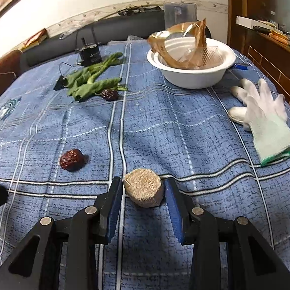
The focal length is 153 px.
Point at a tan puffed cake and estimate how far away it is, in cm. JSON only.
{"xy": [144, 191], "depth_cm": 11.1}
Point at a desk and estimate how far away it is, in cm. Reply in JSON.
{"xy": [194, 131], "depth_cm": 17.1}
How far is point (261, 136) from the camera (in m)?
0.14
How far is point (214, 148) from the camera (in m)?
0.15
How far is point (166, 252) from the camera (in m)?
0.09
